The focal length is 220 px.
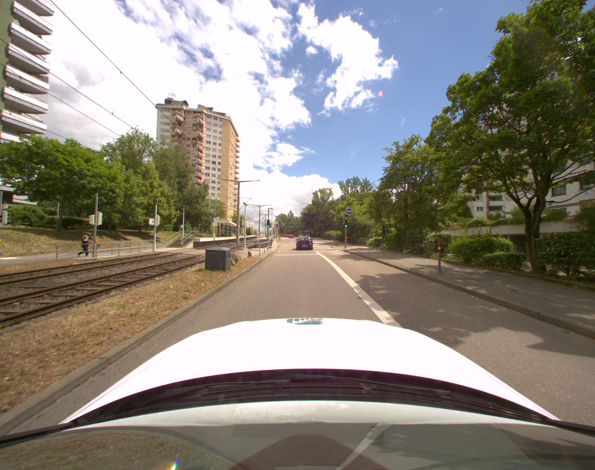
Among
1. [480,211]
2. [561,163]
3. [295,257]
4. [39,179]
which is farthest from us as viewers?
[480,211]

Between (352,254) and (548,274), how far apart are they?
10999 millimetres

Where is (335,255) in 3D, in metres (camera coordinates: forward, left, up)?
(16.12, -2.45, -1.57)

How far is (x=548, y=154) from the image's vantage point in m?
7.16

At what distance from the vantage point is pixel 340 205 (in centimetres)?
3606

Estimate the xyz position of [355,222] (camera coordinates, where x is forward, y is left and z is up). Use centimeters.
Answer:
(2970, -719, 155)

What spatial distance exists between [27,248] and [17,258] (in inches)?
92.6

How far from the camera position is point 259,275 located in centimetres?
843

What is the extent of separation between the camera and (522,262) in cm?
816

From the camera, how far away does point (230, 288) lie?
6.41 meters

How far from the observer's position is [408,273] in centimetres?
840

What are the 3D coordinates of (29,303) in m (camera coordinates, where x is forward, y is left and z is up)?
(5.34, 6.53, -1.64)

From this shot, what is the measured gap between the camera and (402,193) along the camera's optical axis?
14757 millimetres

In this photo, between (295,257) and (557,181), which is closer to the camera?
(557,181)

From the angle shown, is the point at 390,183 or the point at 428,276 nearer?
the point at 428,276

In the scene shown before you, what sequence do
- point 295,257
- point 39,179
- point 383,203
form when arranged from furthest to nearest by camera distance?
1. point 39,179
2. point 383,203
3. point 295,257

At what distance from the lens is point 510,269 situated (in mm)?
8041

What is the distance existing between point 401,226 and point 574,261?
1134 cm

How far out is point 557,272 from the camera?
703 centimetres

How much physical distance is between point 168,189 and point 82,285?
106 feet

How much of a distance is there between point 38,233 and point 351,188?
69613mm

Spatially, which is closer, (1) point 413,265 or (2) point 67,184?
(1) point 413,265

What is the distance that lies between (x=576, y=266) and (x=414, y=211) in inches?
479
